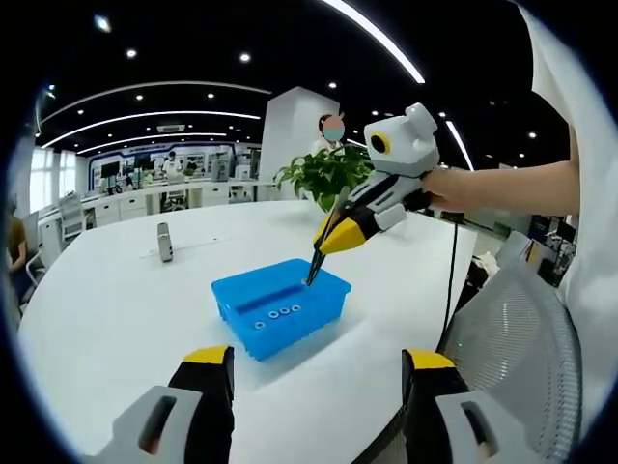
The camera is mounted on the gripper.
[request] is the container located at (319,290) behind point (380,408) depth-wise
[reply] Yes
[request] Seen from the camera, which is farther off, point (170,163) or point (200,357)?
[reply] Point (170,163)
[request] Between the container located at (319,290) and point (427,166), how far is it, in mm?
[reply] Around 243 mm
[request] In terms of distance from the camera, does point (258,189) exceed point (156,283)?
[reply] Yes
[request] which of point (182,373) and point (427,166) does the camera see from farther away
[reply] Point (427,166)
